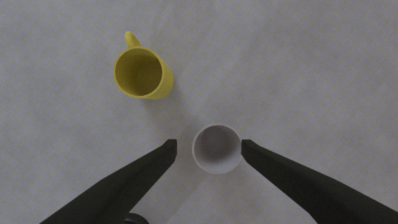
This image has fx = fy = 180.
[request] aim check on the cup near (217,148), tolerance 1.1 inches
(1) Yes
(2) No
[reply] (2)
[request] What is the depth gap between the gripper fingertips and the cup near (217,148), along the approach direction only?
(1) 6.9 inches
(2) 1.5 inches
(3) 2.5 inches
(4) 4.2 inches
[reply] (1)
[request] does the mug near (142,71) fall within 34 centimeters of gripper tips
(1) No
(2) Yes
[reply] (2)
